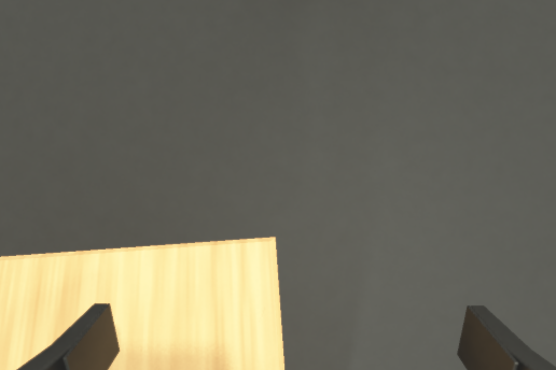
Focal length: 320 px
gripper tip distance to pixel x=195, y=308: 51 mm.
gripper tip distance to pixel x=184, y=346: 54 mm.
